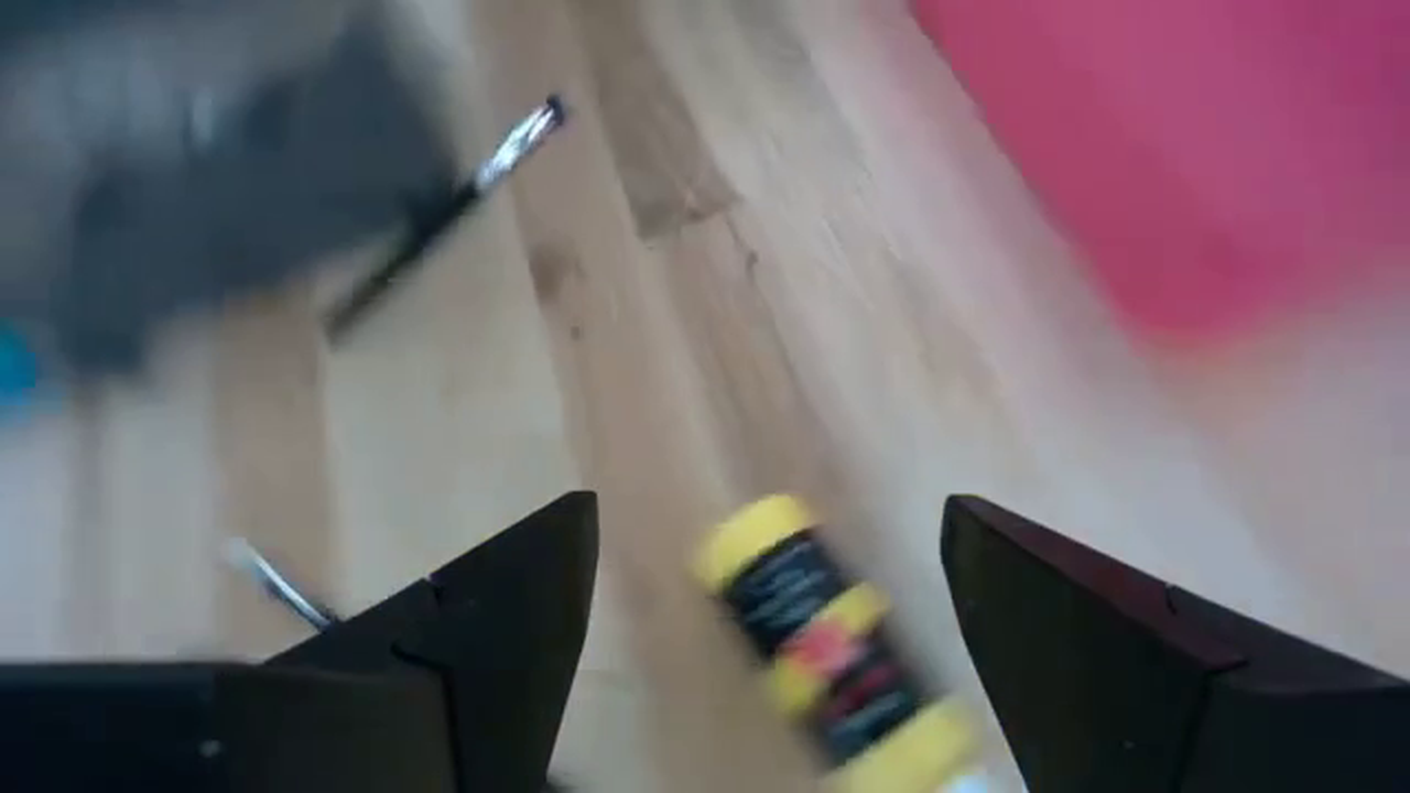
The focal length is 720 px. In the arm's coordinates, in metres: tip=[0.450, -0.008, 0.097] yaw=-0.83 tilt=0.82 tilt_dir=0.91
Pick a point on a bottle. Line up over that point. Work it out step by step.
Bottle: pixel (827, 639)
Going straight down, the gripper lands at: (805, 612)
Error right in the picture ≈ 0.005 m
Error up in the picture ≈ -0.008 m
Picture right, in the arm's axes = (cos(yaw), sin(yaw)) = (cos(-0.83), sin(-0.83)) = (0.675, -0.738)
Picture up, in the arm's axes = (-sin(yaw), cos(yaw)) = (0.738, 0.675)
Move = error right × picture right + error up × picture up = 0.005 × (0.675, -0.738) + (-0.008) × (0.738, 0.675) = (-0.003, -0.009) m
New position = tip + move = (0.450, -0.008) + (-0.003, -0.009) = (0.447, -0.017) m
Distance to move = √((-0.003)² + (-0.009)²) = 0.009 m
Lined up before moving (within 0.02 m)? 0.009 < 0.02, so yes
